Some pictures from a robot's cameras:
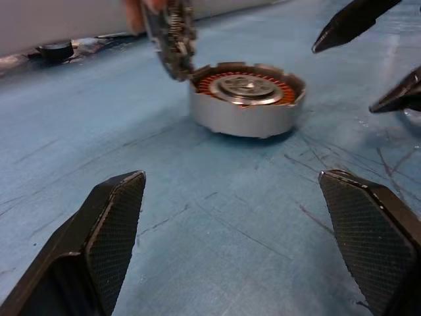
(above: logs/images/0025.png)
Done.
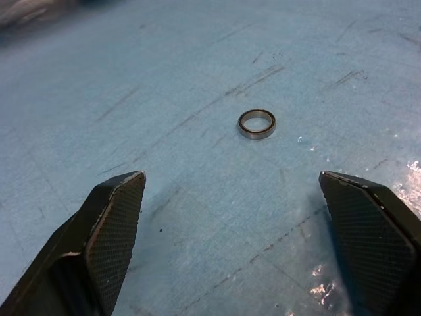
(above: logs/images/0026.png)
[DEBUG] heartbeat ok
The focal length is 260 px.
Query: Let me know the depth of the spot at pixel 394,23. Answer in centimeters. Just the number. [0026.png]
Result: 18.9
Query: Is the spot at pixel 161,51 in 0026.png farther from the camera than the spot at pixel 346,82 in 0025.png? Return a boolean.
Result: False
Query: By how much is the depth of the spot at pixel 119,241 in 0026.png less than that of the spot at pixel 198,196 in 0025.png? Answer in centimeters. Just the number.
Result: 8.3
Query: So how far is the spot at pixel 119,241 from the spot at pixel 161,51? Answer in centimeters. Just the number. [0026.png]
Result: 19.5
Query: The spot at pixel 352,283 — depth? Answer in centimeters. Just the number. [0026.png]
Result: 8.8
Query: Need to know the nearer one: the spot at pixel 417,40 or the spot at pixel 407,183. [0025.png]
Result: spot at pixel 407,183
